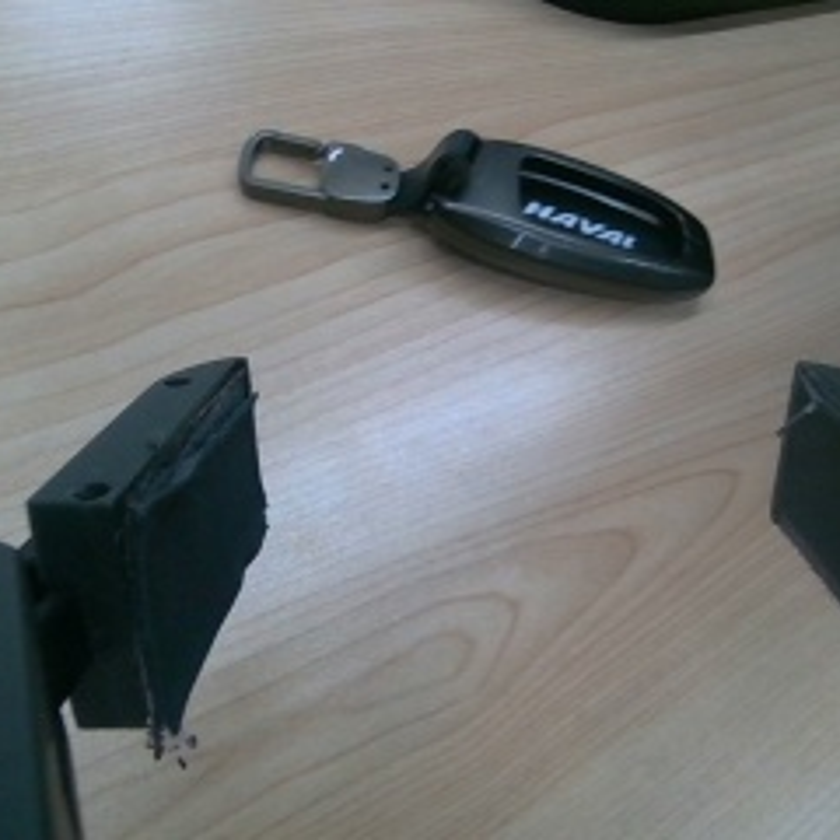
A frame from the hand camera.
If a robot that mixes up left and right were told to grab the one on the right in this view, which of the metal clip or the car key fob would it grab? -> the metal clip
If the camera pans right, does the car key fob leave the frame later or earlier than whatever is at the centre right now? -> later
